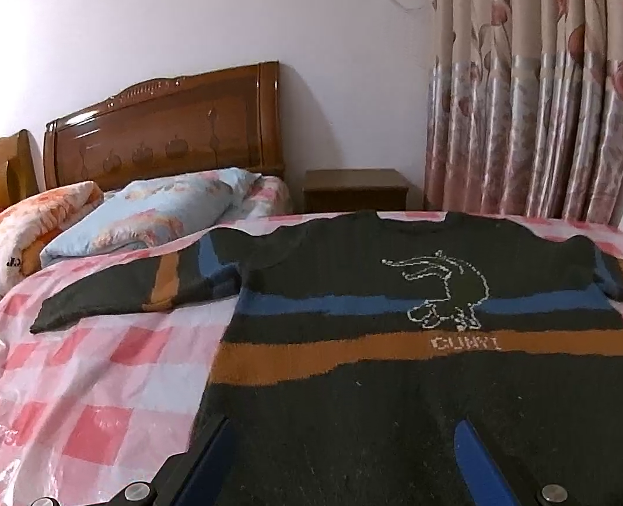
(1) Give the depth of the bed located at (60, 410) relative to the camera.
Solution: roughly 25.0 cm
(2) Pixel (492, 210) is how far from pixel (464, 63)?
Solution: roughly 62.7 cm
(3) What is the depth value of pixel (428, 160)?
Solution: roughly 170.9 cm
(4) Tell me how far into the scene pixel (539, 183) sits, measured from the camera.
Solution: roughly 75.1 cm
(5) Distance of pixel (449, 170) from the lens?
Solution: roughly 145.3 cm
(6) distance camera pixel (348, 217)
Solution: roughly 55.8 cm
